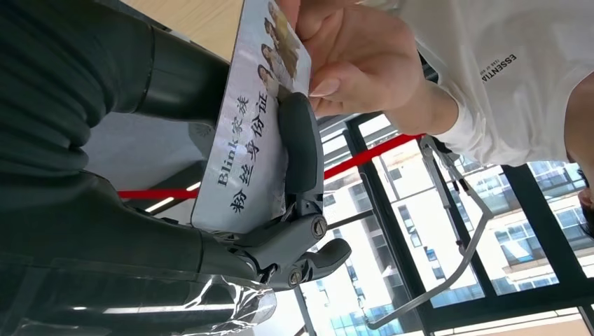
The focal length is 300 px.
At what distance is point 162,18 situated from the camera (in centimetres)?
39.9

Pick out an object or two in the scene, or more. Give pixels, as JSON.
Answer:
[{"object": "ID card", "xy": [256, 119]}]

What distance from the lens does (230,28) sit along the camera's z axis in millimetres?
467
